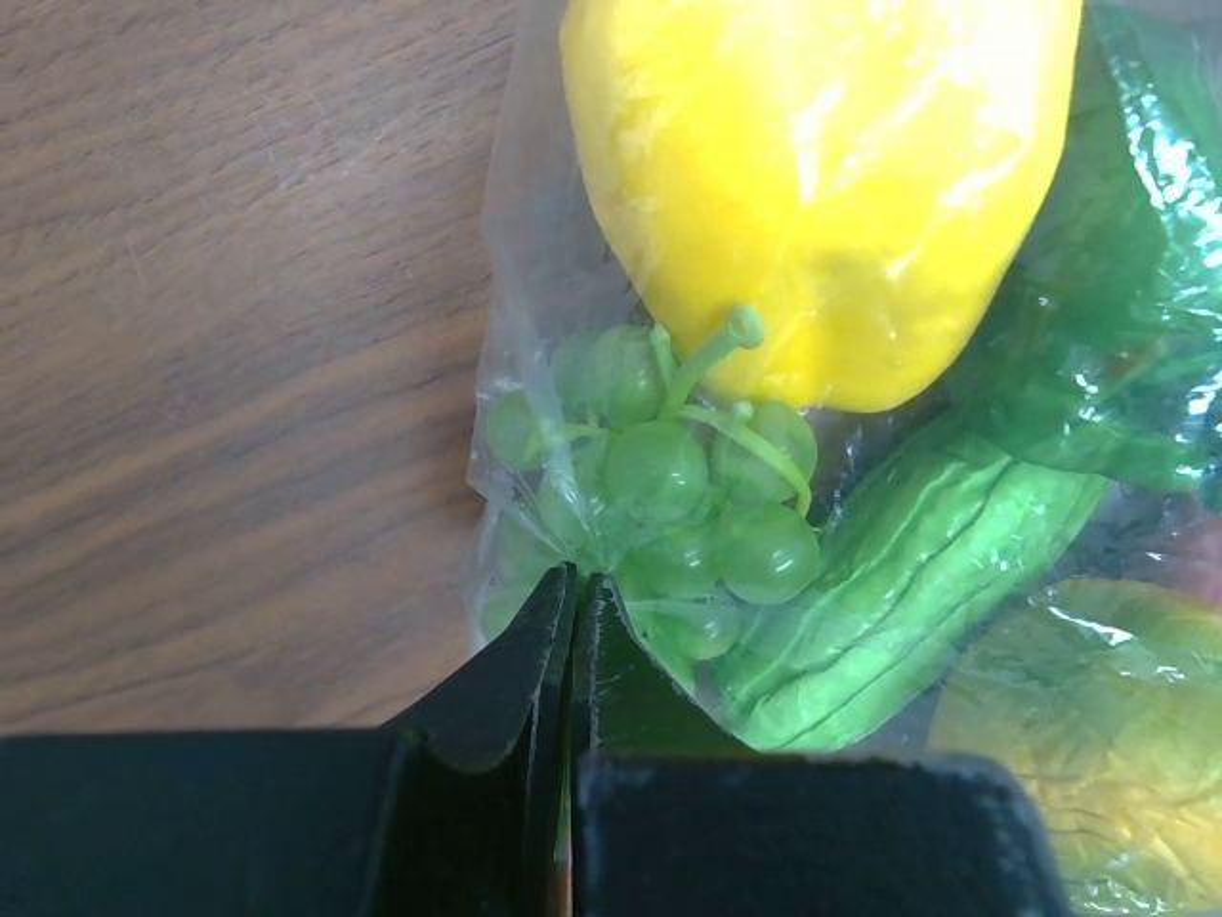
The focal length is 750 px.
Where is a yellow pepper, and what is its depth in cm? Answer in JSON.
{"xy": [821, 153], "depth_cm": 10.9}
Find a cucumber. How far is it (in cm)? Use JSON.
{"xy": [898, 574], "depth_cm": 16.1}
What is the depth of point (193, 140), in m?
0.153
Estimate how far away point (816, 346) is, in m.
0.125
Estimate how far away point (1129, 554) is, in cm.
16.6
